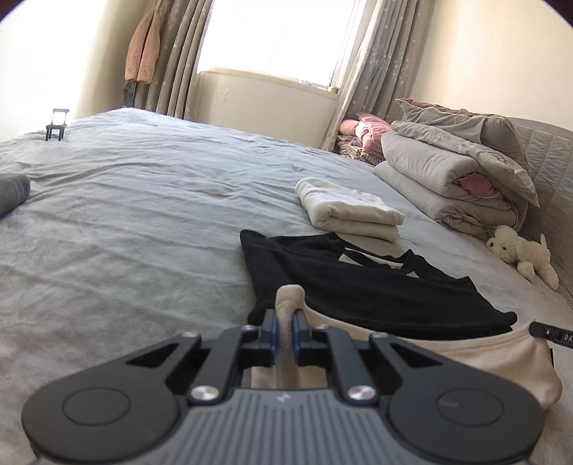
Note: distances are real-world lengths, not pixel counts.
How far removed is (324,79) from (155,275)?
8.881 ft

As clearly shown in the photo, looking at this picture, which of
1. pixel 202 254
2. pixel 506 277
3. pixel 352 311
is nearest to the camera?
pixel 352 311

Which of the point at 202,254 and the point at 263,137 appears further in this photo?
the point at 263,137

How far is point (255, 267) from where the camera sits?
0.258 meters

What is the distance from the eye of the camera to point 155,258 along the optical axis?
25.4 centimetres

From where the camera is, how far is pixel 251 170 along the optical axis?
2.180ft

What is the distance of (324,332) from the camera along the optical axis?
0.338 feet

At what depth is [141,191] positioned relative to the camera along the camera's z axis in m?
0.381

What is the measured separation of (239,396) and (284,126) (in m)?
2.564

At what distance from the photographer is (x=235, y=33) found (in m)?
1.871

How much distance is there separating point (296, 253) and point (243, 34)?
262.7cm

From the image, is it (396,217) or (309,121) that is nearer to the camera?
(396,217)

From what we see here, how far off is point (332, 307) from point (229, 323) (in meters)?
0.095

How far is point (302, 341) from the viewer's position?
0.340 ft

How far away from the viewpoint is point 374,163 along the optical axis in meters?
1.827

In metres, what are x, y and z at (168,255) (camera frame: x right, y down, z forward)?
(-0.120, 0.003, 0.265)

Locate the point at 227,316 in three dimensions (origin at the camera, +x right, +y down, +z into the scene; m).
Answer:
(-0.046, 0.054, 0.216)

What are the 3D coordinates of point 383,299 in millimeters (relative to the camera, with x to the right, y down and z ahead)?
(111, 52, 276)

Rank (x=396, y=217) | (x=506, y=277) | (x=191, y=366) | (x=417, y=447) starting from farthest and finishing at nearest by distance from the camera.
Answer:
(x=506, y=277) > (x=396, y=217) > (x=191, y=366) > (x=417, y=447)

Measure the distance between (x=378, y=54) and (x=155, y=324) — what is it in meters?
2.698

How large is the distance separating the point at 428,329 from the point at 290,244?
201mm

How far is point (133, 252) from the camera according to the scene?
24.8 centimetres

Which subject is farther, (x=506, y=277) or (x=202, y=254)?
(x=506, y=277)
